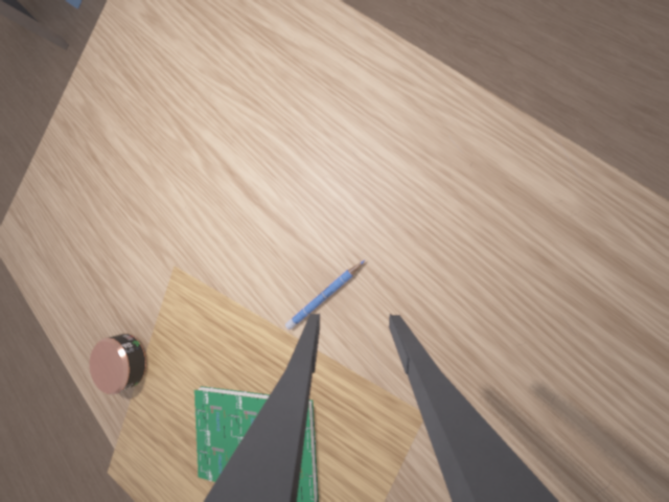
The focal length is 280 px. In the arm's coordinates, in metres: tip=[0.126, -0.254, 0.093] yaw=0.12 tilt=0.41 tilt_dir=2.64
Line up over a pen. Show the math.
Pen: pixel (322, 296)
Where the gripper would land: (397, 285)
Error right in the picture: about -0.086 m
Error up in the picture: about -0.016 m
Picture right, in the arm's axes = (cos(yaw), sin(yaw)) = (cos(0.12), sin(0.12)) = (0.993, 0.120)
Picture up, in the arm's axes = (-sin(yaw), cos(yaw)) = (-0.120, 0.993)
Move = error right * picture right + error up * picture up = -0.086 * (0.993, 0.120) + (-0.016) * (-0.120, 0.993) = (-0.083, -0.026) m
Target = tip + move = (0.126, -0.254) + (-0.083, -0.026) = (0.043, -0.280) m
Distance to move = sqrt((-0.083)^2 + (-0.026)^2) = 0.087 m
Lined up already (within 0.02 m)? 0.087 >= 0.02, so no
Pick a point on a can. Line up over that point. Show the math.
Can: pixel (117, 363)
Where the gripper would land: (397, 285)
Error right in the picture: about -0.397 m
Error up in the picture: about -0.130 m
Picture right, in the arm's axes = (cos(yaw), sin(yaw)) = (cos(0.12), sin(0.12)) = (0.993, 0.120)
Picture up, in the arm's axes = (-sin(yaw), cos(yaw)) = (-0.120, 0.993)
Move = error right * picture right + error up * picture up = -0.397 * (0.993, 0.120) + (-0.130) * (-0.120, 0.993) = (-0.379, -0.177) m
Target = tip + move = (0.126, -0.254) + (-0.379, -0.177) = (-0.253, -0.431) m
Distance to move = sqrt((-0.379)^2 + (-0.177)^2) = 0.418 m
Lined up already (within 0.02 m)? 0.418 >= 0.02, so no
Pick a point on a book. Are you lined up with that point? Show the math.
Book: pixel (229, 426)
Where the gripper would land: (397, 285)
Error right in the picture: about -0.215 m
Error up in the picture: about -0.195 m
Picture right, in the arm's axes = (cos(yaw), sin(yaw)) = (cos(0.12), sin(0.12)) = (0.993, 0.120)
Picture up, in the arm's axes = (-sin(yaw), cos(yaw)) = (-0.120, 0.993)
Move = error right * picture right + error up * picture up = -0.215 * (0.993, 0.120) + (-0.195) * (-0.120, 0.993) = (-0.190, -0.219) m
Target = tip + move = (0.126, -0.254) + (-0.190, -0.219) = (-0.064, -0.473) m
Distance to move = sqrt((-0.190)^2 + (-0.219)^2) = 0.290 m
Lined up (within 0.02 m)? 0.290 >= 0.02, so no
